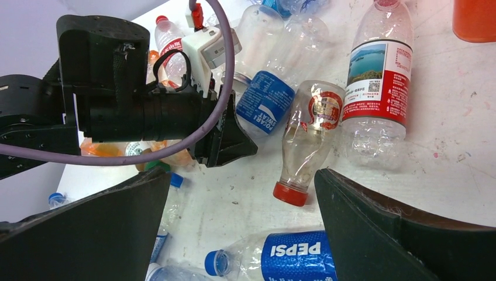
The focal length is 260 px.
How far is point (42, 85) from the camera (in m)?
0.22
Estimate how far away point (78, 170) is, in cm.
65.9
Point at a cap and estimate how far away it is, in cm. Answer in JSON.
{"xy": [295, 197], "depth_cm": 29.1}
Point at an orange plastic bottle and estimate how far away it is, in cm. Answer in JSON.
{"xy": [478, 17], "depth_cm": 25.6}
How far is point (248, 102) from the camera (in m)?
0.34
